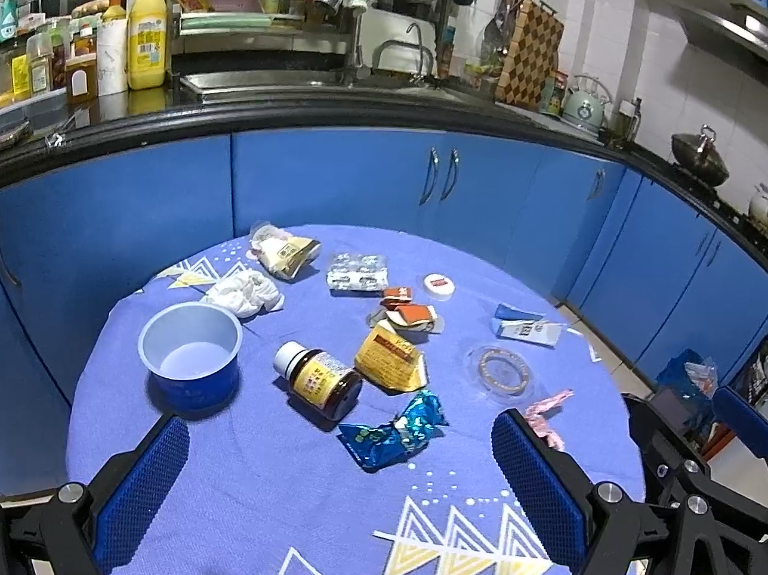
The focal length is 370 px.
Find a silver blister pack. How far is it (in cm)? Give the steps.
Pixel: (357, 274)
Opposite edges: (326, 271), (387, 274)
Apparent span = sqrt((387 - 326)^2 + (274 - 271)^2) = 61 px
True span: about 7.5 cm
Depth = focal length * true span / apparent span = 370 * 7.5 / 61 = 45.5 cm
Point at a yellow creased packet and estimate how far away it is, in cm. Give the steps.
Pixel: (392, 360)
Opposite edges: (373, 384), (411, 343)
Apparent span = sqrt((411 - 373)^2 + (384 - 343)^2) = 56 px
True span: about 5.0 cm
Depth = focal length * true span / apparent span = 370 * 5.0 / 56 = 33.0 cm
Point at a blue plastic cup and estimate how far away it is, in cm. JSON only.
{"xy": [192, 360], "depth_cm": 30.9}
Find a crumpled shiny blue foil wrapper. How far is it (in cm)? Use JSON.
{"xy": [395, 431], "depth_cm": 26.3}
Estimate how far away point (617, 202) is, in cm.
113.0
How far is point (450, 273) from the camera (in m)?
0.482
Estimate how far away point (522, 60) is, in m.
0.949
